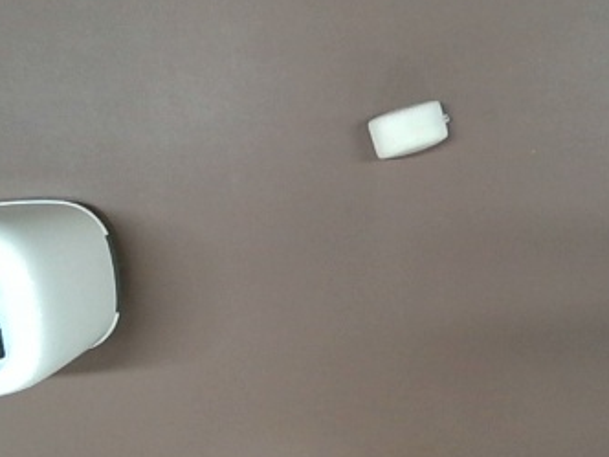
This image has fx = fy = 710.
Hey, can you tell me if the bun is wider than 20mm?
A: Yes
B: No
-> A
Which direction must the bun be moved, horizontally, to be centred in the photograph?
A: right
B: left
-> B
